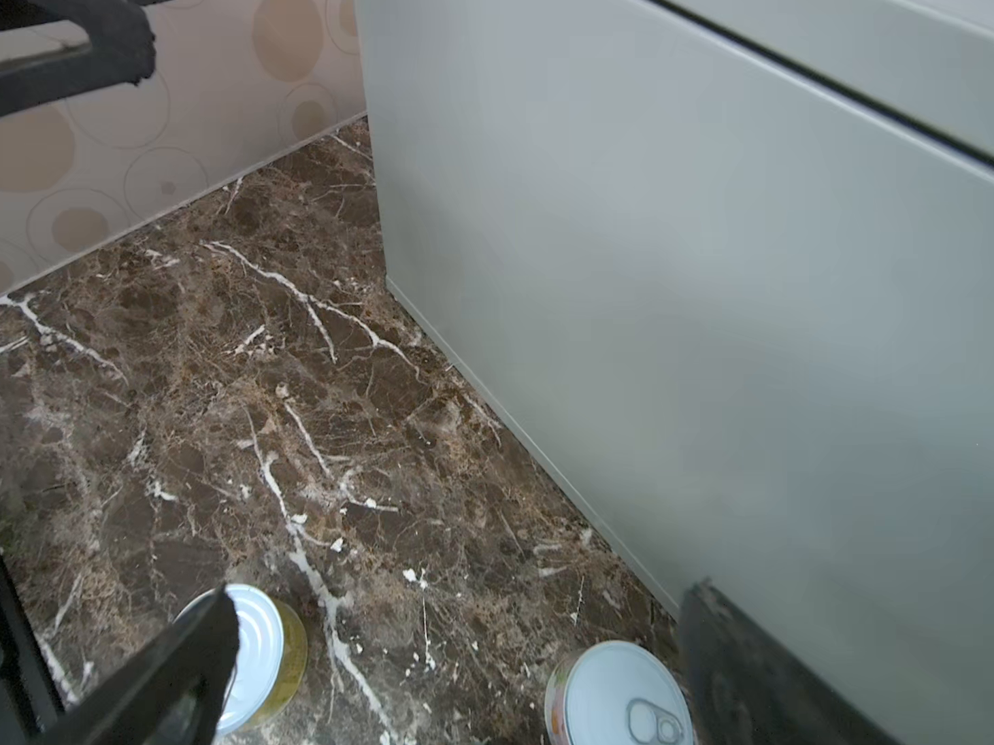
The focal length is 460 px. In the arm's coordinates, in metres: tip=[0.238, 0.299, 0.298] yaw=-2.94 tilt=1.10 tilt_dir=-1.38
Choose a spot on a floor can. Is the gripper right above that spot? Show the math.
Floor can: pixel (621, 705)
Spot straight below the gripper: (444, 680)
Error right in the picture ≈ 0.106 m
Error up in the picture ≈ -0.015 m
Picture right, in the arm's axes = (cos(yaw), sin(yaw)) = (cos(-2.94), sin(-2.94)) = (-0.980, -0.200)
Picture up, in the arm's axes = (-sin(yaw), cos(yaw)) = (0.200, -0.980)
Move = error right × picture right + error up × picture up = 0.106 × (-0.980, -0.200) + (-0.015) × (0.200, -0.980) = (-0.107, -0.007) m
New position = tip + move = (0.238, 0.299) + (-0.107, -0.007) = (0.131, 0.292) m
Length of the move = √((-0.107)² + (-0.007)²) = 0.107 m
Lined up (within 0.02 m)? 0.107 ≥ 0.02, so no
